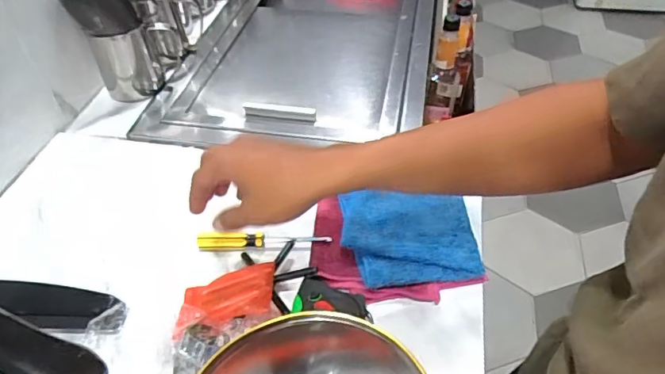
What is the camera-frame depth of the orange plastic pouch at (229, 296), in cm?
48.3
